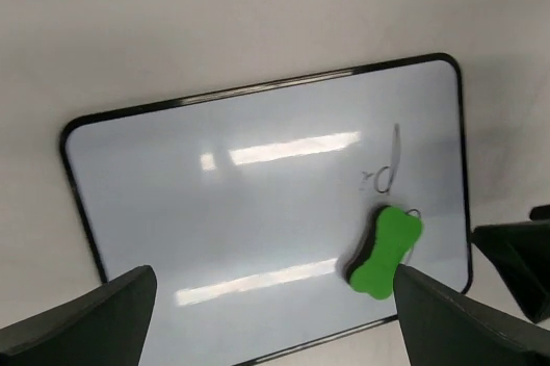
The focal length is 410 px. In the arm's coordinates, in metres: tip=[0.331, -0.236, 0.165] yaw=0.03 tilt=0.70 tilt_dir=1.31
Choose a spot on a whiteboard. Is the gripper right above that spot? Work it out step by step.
Whiteboard: pixel (241, 191)
Where the gripper would land: (226, 206)
Offset right in the picture: about 0.011 m
Offset up in the picture: about 0.011 m
Picture right, in the arm's axes = (cos(yaw), sin(yaw)) = (cos(0.03), sin(0.03)) = (1.000, 0.030)
Picture up, in the arm's axes = (-sin(yaw), cos(yaw)) = (-0.030, 1.000)
Move = offset right * picture right + offset up * picture up = 0.011 * (1.000, 0.030) + 0.011 * (-0.030, 1.000) = (0.011, 0.011) m
Goal = tip + move = (0.331, -0.236) + (0.011, 0.011) = (0.342, -0.225) m
Distance to move = sqrt(0.011^2 + 0.011^2) = 0.016 m
Lined up (within 0.02 m)? 0.016 < 0.02, so yes
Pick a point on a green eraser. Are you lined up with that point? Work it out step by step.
Green eraser: pixel (394, 231)
Where the gripper would land: (226, 206)
Offset right in the picture: about 0.128 m
Offset up in the picture: about -0.023 m
Picture right, in the arm's axes = (cos(yaw), sin(yaw)) = (cos(0.03), sin(0.03)) = (1.000, 0.030)
Picture up, in the arm's axes = (-sin(yaw), cos(yaw)) = (-0.030, 1.000)
Move = offset right * picture right + offset up * picture up = 0.128 * (1.000, 0.030) + (-0.023) * (-0.030, 1.000) = (0.129, -0.019) m
Goal = tip + move = (0.331, -0.236) + (0.129, -0.019) = (0.460, -0.255) m
Distance to move = sqrt(0.129^2 + (-0.019)^2) = 0.130 m
Lined up (within 0.02 m)? 0.130 >= 0.02, so no
